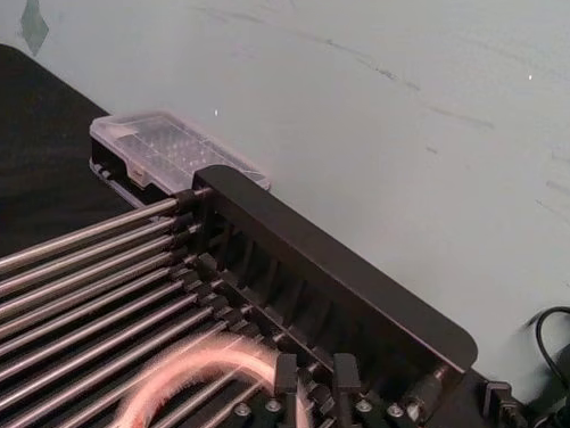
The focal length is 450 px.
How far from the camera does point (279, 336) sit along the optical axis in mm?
306

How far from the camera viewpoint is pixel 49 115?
1.712 feet

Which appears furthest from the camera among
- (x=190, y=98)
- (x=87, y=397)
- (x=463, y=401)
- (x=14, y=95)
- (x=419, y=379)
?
(x=14, y=95)

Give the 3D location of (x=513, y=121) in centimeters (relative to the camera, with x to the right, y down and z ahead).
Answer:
(14.0, -5.7, 27.1)

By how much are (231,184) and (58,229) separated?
15.9 cm

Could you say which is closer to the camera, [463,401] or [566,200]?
[566,200]

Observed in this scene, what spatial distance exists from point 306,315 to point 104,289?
135mm

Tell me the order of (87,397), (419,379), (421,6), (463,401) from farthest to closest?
(463,401), (421,6), (87,397), (419,379)

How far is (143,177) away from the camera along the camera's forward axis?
0.390 m

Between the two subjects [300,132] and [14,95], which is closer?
[300,132]

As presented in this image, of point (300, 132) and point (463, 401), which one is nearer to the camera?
point (463, 401)

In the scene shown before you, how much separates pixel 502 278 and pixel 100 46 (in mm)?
494

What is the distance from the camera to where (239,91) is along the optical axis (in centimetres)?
41.3

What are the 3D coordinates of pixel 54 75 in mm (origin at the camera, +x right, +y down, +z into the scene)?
(-310, -186, 617)

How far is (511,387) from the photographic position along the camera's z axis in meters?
0.301

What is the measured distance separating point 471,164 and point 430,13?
0.100 m

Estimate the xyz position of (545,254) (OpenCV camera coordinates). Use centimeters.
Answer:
(16.8, 2.6, 28.0)

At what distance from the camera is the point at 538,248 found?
28.2cm

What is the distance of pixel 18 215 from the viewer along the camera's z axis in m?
0.372

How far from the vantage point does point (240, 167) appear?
0.426 meters

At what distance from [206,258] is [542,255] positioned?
9.32 inches

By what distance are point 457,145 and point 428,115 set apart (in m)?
0.029

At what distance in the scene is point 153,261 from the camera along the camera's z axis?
322 mm
